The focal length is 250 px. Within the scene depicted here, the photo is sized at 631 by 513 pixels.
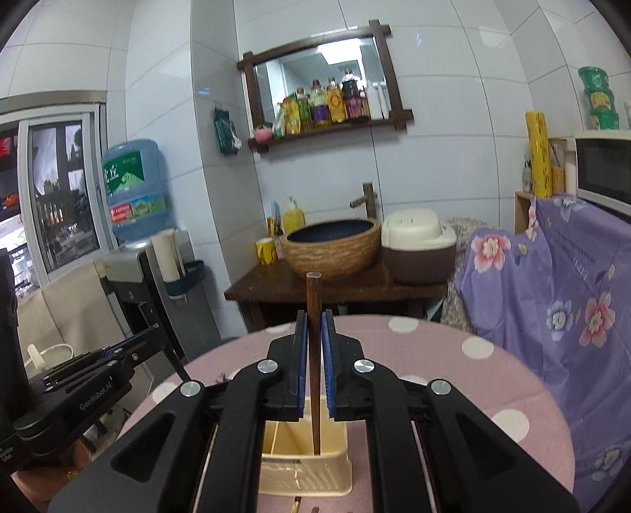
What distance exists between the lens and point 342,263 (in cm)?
80.4

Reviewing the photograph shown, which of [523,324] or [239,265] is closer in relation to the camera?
[523,324]

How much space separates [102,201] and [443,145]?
1.586 m

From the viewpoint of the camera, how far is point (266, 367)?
0.244 feet

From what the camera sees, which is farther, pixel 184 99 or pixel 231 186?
pixel 231 186

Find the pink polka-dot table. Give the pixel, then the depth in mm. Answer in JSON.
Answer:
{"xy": [496, 382], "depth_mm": 308}

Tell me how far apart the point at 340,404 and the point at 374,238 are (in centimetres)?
80.2

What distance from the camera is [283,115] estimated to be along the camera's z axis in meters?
0.994

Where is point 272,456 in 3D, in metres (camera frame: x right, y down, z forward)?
(-0.036, 0.171, 0.160)

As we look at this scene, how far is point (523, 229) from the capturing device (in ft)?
2.884

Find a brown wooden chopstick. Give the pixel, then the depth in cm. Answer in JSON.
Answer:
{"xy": [314, 300], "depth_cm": 11.3}

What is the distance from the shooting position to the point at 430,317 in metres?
0.737

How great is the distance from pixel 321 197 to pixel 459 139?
2.368 feet

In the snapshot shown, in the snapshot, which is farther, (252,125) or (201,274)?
(252,125)

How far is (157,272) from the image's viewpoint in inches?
30.42

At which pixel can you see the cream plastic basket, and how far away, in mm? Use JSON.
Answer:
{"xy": [305, 466], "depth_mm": 166}

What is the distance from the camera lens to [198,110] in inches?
30.57

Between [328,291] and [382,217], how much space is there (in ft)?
1.727

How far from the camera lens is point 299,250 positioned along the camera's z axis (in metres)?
0.819

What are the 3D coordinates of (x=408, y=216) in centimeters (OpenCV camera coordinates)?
(29.7, -12.6, 75.0)
